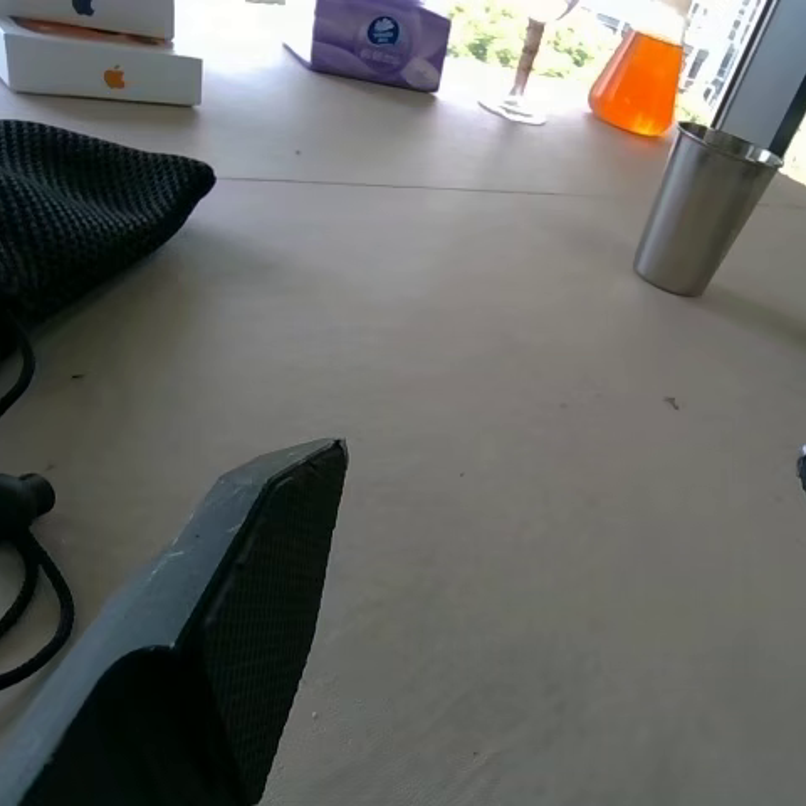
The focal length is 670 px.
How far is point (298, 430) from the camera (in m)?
0.203
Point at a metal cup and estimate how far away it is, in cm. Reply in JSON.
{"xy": [719, 175], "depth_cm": 35.2}
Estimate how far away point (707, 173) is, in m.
0.354
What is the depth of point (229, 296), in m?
0.249
